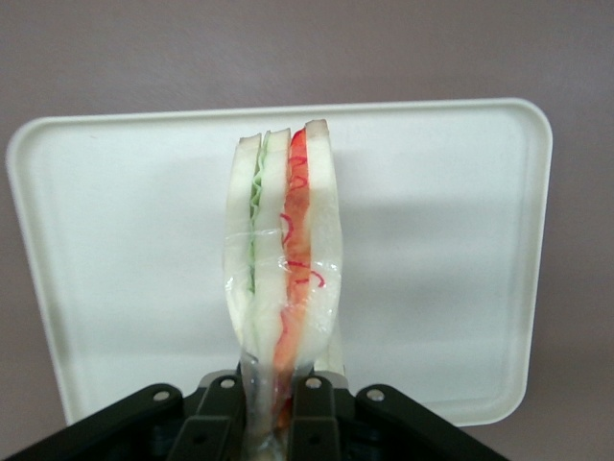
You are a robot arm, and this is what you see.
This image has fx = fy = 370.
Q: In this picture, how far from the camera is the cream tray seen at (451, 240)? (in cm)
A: 29.3cm, roughly.
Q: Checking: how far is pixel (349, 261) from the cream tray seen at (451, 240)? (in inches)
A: My estimate is 3.2in.
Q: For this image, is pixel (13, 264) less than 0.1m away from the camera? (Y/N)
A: N
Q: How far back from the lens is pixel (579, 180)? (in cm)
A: Its depth is about 28.9cm.
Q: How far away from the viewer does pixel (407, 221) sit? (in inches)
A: I'd estimate 11.3in.
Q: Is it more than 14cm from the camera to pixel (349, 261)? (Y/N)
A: Y
